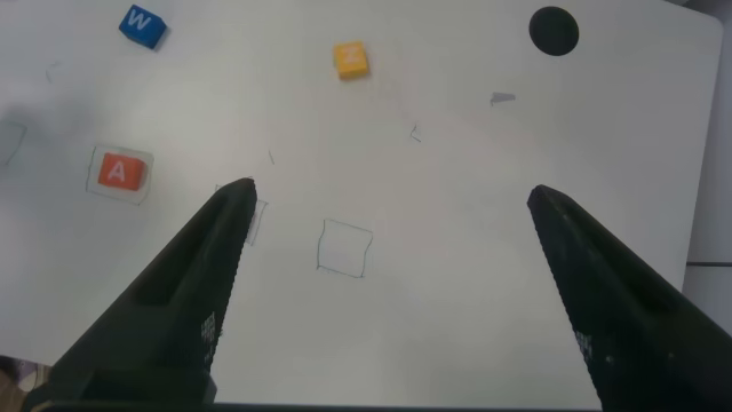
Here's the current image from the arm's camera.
Name the wider object in real life: the square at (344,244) or the block at (349,53).
A: the block
B: the square
B
Quick one: in the image, is the block at (349,53) down or up from the square?
A: up
B: down
A
